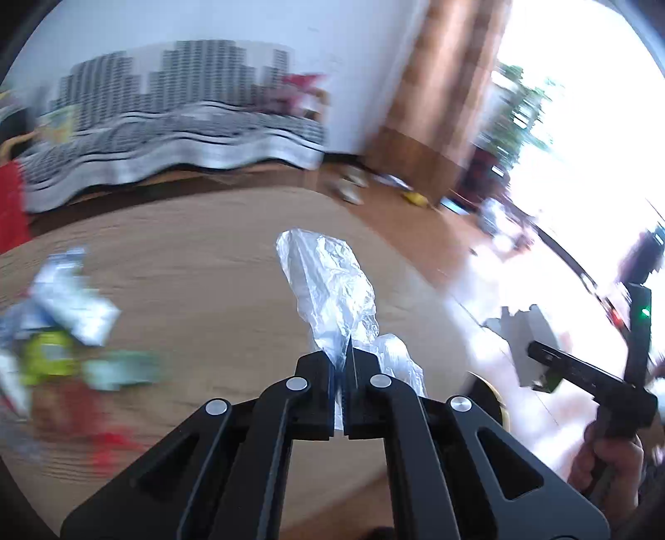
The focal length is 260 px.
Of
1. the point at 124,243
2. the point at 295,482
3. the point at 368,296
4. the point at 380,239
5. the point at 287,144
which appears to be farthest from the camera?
the point at 287,144

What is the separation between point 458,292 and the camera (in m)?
1.129

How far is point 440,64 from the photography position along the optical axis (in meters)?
1.357

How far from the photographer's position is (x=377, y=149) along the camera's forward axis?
201.3 cm

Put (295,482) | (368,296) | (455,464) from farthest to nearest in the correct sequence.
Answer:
(295,482) > (368,296) > (455,464)

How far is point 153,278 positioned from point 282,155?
0.895m

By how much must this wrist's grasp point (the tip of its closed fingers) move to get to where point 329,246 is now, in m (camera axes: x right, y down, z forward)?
(-0.001, -0.047, 0.003)

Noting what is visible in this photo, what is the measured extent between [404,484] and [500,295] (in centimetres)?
148.7

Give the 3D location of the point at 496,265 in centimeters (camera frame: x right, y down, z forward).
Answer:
(109.2, -3.0, 145.4)

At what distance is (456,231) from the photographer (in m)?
1.650

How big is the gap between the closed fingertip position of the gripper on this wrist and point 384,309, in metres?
0.218

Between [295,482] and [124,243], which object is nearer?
[295,482]

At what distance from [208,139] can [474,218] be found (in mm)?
2111

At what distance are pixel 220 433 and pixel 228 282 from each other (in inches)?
10.95

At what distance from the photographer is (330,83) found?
1547 mm

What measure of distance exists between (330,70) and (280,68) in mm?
491

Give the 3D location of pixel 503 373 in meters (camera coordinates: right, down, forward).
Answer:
(0.681, 0.413, 0.797)

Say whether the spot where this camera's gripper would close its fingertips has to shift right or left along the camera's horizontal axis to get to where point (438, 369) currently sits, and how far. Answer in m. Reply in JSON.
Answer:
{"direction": "right", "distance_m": 0.130}

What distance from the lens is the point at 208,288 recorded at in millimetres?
295

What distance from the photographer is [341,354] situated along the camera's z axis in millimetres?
104

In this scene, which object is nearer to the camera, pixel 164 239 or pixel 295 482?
pixel 295 482

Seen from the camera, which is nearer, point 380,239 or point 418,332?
point 418,332

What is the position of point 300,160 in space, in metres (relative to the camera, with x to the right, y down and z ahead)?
(-0.148, -0.496, 1.078)

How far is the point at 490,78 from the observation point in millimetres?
1169

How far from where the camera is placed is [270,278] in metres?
0.334

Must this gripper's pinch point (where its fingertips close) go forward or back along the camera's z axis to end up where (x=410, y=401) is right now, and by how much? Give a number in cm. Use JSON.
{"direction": "back", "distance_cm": 6.3}

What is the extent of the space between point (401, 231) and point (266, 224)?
1137mm
